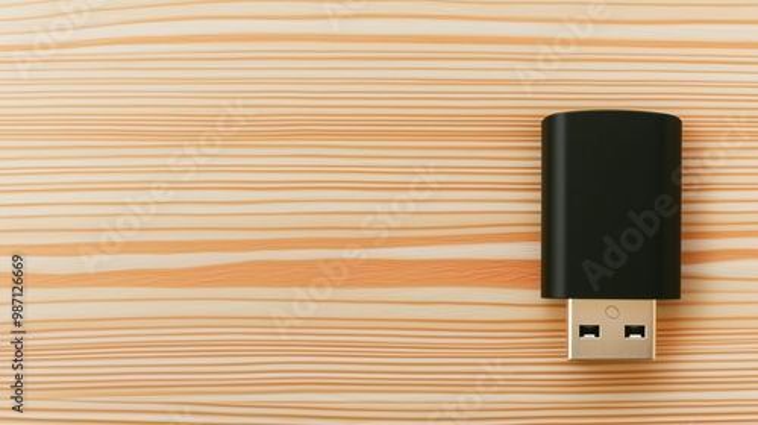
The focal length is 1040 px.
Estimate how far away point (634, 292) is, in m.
0.143
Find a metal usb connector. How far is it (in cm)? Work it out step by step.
Pixel: (611, 328)
Opposite edges: (569, 330), (654, 328)
Size in the image = sqrt((654 - 569)^2 + (330 - 328)^2) = 85 px
Actual size ≈ 1.2 cm
Distance = focal length * actual size / size in the image = 1040 * 1.2 / 85 = 14.7 cm
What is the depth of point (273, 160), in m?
0.151
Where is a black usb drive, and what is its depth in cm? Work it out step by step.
Pixel: (611, 226)
Opposite edges: (611, 111), (611, 357)
Size in the image = 357 - 111 = 246 px
Actual size ≈ 3.4 cm
Distance = focal length * actual size / size in the image = 1040 * 3.4 / 246 = 14.4 cm
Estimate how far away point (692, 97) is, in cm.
15.3
